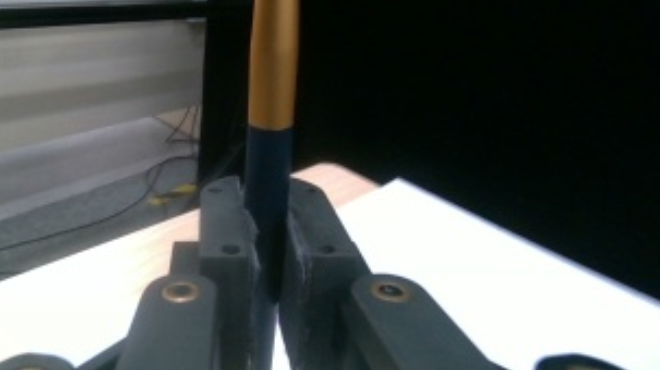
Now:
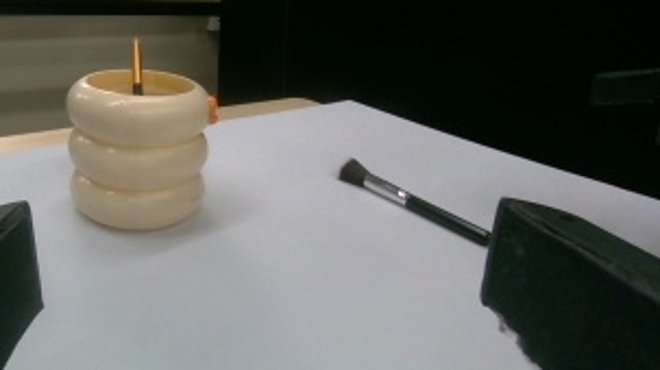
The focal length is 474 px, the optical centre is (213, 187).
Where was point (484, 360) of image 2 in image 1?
out of view
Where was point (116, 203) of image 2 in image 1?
out of view
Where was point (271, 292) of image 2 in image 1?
out of view
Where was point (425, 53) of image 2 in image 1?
[444, 70]
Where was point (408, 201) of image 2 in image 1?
out of view
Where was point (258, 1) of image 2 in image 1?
out of view
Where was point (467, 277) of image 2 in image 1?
out of view
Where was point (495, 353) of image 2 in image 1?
out of view
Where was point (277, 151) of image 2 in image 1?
hidden
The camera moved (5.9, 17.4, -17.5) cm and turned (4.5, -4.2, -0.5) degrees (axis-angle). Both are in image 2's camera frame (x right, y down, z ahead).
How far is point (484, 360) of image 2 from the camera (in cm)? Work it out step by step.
In image 1: out of view, so can't triangulate
Depth ~ 25.6 cm
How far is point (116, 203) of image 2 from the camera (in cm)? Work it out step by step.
In image 1: out of view, so can't triangulate
Depth ~ 32.8 cm
